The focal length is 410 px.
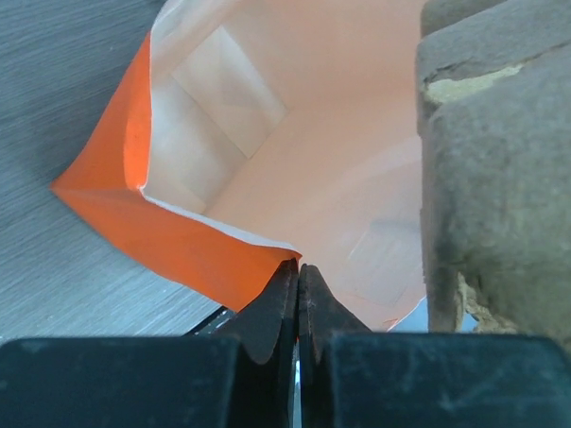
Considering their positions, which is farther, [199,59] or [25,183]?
[199,59]

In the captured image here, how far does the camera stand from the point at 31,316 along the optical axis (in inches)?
12.76

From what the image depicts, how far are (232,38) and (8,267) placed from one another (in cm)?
26.7

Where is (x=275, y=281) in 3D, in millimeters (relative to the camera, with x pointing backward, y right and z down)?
(-117, -3, 19)

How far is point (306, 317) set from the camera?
90 millimetres

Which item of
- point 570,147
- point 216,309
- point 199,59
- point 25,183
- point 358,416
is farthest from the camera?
point 216,309

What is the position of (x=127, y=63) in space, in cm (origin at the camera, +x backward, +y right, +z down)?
(-35.5, -13.5, -12.8)

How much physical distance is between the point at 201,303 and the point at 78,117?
0.20 m

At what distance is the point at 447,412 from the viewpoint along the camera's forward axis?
0.096 feet

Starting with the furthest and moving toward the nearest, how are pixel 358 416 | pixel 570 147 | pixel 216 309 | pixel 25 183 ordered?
pixel 216 309 → pixel 25 183 → pixel 570 147 → pixel 358 416

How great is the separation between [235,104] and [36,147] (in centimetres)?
17.2

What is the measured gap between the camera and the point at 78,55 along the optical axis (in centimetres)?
33.6

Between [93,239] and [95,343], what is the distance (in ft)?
1.12

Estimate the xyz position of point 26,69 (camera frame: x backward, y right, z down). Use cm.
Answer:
(-31.7, -19.6, -11.0)

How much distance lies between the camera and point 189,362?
3.3 cm

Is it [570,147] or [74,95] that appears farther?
[74,95]

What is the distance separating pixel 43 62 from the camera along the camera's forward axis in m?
0.32

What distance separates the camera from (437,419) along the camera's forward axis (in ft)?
0.10

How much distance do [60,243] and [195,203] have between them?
115 millimetres

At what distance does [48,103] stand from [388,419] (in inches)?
14.47

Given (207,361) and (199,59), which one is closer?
(207,361)

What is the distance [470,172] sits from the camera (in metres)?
0.08

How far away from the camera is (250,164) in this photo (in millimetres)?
405
